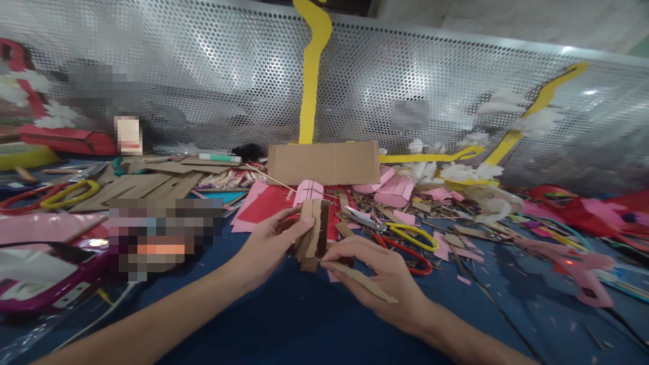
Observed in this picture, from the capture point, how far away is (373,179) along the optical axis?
429mm

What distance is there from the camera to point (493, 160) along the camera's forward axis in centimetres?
50.4

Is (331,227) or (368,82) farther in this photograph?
(368,82)

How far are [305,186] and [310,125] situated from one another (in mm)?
230

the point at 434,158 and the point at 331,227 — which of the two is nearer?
the point at 331,227

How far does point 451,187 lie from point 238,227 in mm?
641

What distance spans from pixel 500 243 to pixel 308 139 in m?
0.578

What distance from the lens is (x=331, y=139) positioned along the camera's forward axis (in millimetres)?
532

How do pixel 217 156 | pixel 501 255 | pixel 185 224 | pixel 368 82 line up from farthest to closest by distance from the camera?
pixel 217 156, pixel 368 82, pixel 501 255, pixel 185 224

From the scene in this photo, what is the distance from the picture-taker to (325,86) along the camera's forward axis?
1.446 feet

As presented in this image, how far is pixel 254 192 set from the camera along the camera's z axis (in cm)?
41.0

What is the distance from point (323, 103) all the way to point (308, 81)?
95mm

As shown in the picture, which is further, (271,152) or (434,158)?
(434,158)

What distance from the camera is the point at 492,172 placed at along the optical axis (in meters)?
0.505

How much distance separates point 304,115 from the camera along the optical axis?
16.94 inches

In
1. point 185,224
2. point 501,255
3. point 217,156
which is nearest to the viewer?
point 185,224

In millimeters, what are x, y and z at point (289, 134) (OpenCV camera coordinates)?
(-94, -210, 530)

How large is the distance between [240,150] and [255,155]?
5.2 centimetres

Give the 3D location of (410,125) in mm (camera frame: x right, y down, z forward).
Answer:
(286, -231, 490)

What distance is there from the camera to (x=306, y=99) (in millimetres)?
407

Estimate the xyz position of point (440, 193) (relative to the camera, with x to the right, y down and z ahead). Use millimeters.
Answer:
(358, 45, 465)

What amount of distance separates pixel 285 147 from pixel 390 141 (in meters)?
0.348

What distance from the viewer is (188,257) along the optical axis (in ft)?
0.858
